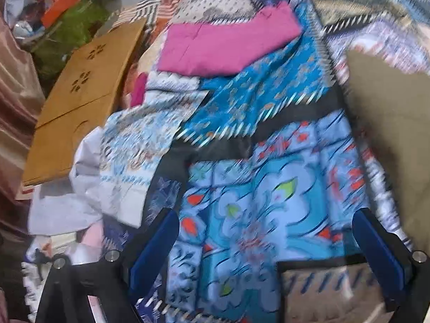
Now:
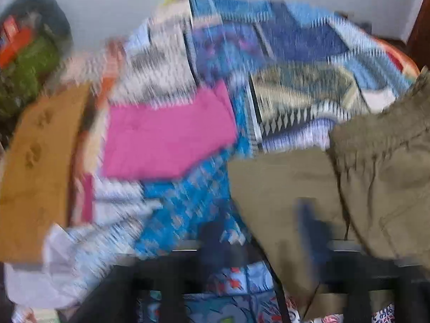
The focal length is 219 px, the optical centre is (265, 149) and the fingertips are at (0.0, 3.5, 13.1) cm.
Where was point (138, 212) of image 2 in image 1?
[192, 95]
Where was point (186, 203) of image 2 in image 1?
[247, 84]
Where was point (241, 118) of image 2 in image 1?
[304, 23]
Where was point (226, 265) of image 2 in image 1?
[295, 121]
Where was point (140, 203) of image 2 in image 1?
[195, 91]
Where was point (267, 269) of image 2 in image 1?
[343, 117]
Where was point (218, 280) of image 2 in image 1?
[283, 137]
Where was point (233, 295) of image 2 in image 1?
[298, 150]
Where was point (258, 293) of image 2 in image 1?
[331, 145]
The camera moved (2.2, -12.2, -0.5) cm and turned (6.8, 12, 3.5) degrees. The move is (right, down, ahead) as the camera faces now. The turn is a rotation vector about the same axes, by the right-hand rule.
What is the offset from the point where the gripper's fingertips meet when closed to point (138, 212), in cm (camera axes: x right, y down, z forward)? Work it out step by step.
Match in image 1: (192, 95)
Lens distortion: too large to triangulate
Depth by eye ≈ 26.8 cm
Right of the camera ≈ -18.3 cm
Down from the camera ≈ 9.1 cm
From the fingertips = (right, down, depth) − fingertips = (-18.3, 9.1, 26.8) − (0.0, 3.5, 13.1) = (-18.3, 5.6, 13.7) cm
Would closing now pinch that exact spot? no
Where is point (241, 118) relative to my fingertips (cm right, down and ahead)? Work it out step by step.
Match in image 1: (304, 23)
Lens distortion: too large to triangulate
Depth by eye ≈ 34.2 cm
Right of the camera = (x − centre x) × depth / focal length = (241 − 265) × 34.2 / 219 = -3.7 cm
Down from the camera = (y − centre y) × depth / focal length = (118 − 149) × 34.2 / 219 = -4.8 cm
From the fingertips = (right, down, depth) − fingertips = (-3.7, -4.8, 34.2) − (0.0, 3.5, 13.1) = (-3.7, -8.3, 21.1) cm
Would closing now pinch that exact spot? no
